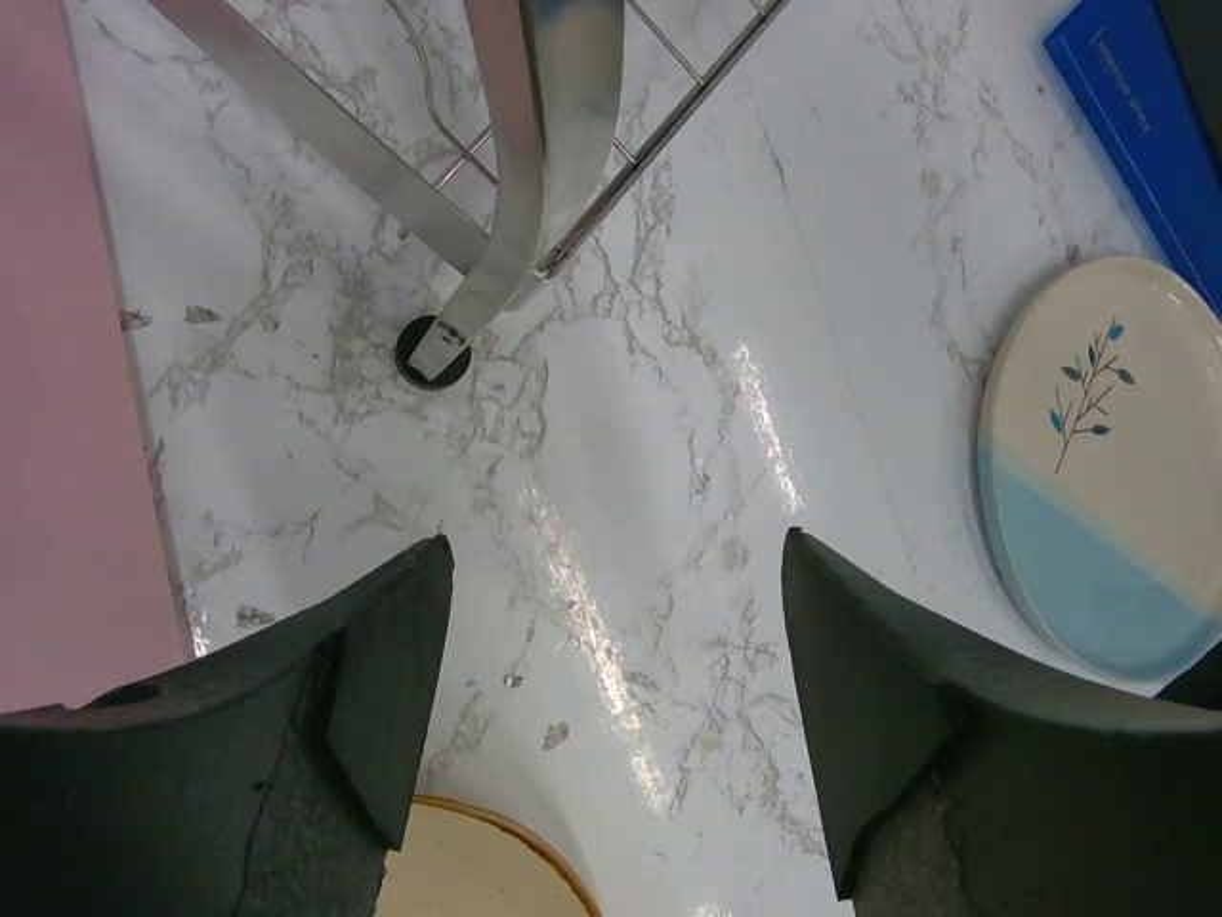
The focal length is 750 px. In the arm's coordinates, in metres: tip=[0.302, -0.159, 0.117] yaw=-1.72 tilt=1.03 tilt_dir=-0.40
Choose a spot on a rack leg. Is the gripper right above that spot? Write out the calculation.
Rack leg: at (501, 249)
Going straight down, the gripper lands at: (496, 549)
Gap right in the picture ≈ -0.027 m
Gap up in the picture ≈ 0.053 m
Picture right, in the arm's axes = (cos(yaw), sin(yaw)) = (cos(-1.72), sin(-1.72)) = (-0.149, -0.989)
Picture up, in the arm's axes = (-sin(yaw), cos(yaw)) = (0.989, -0.149)
Move = gap right × picture right + gap up × picture up = -0.027 × (-0.149, -0.989) + 0.053 × (0.989, -0.149) = (0.056, 0.019) m
Target = tip + move = (0.302, -0.159) + (0.056, 0.019) = (0.358, -0.140) m
Distance to move = √(0.056² + 0.019²) = 0.059 m
Lined up (within 0.02 m)? 0.059 ≥ 0.02, so no
